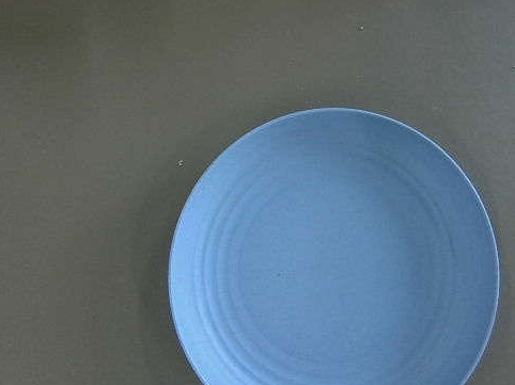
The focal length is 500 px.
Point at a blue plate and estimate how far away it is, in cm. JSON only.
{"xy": [333, 261], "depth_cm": 35.2}
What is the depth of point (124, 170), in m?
0.350
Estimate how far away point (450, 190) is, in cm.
35.4
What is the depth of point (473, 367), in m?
0.336
